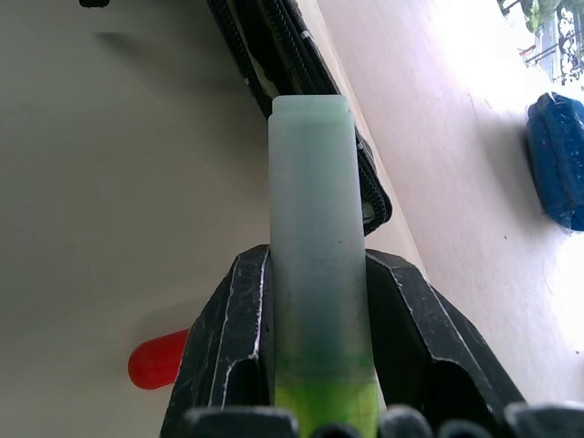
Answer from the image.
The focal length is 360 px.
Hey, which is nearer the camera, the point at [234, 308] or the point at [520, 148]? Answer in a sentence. It's the point at [234, 308].
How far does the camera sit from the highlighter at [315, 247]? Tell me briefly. 3.3 inches.
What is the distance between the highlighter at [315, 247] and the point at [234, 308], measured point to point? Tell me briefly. 1.0 inches
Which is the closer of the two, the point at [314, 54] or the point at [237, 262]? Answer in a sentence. The point at [237, 262] sits closer.
